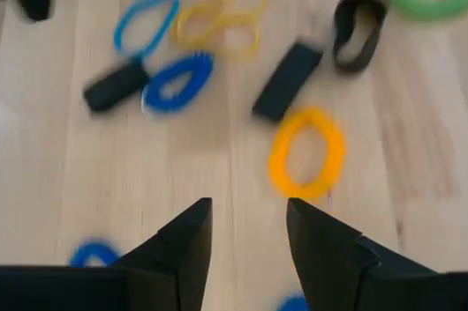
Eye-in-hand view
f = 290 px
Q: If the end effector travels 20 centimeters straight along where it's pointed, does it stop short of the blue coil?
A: no
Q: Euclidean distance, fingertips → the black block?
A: 10.7 centimeters
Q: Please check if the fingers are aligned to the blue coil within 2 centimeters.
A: no
